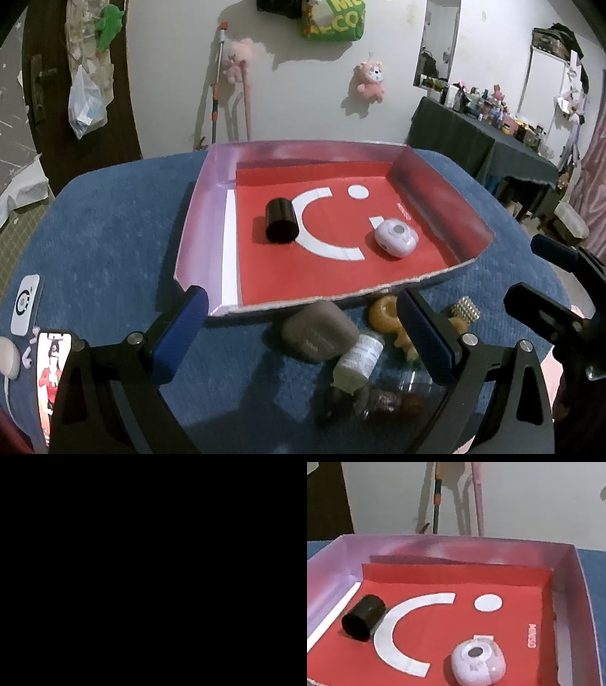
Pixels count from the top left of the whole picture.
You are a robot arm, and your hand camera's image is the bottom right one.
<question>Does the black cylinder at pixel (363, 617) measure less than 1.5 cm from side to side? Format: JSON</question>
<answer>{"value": false}</answer>
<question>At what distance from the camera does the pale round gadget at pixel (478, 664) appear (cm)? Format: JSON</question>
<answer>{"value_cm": 25.2}</answer>
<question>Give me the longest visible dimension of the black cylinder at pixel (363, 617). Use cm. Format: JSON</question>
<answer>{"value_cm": 5.4}</answer>
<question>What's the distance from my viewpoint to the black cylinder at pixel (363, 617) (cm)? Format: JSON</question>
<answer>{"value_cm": 31.4}</answer>
